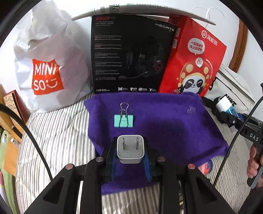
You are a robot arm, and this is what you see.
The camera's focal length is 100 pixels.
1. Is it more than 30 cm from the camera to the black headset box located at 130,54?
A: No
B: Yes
A
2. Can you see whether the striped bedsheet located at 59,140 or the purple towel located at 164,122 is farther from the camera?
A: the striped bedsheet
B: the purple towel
B
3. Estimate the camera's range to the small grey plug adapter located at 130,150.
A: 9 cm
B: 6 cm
A
